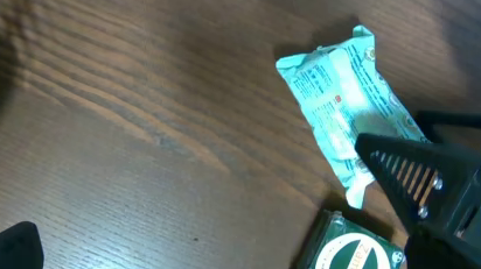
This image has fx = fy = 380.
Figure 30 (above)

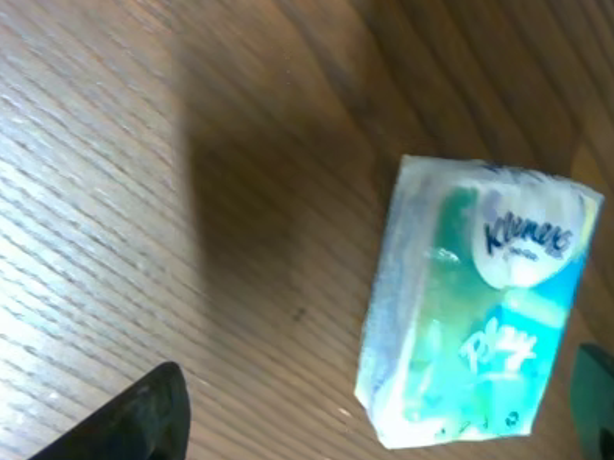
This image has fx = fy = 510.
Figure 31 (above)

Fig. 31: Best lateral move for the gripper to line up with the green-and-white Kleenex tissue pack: right.
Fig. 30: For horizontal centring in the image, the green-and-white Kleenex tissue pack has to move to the left.
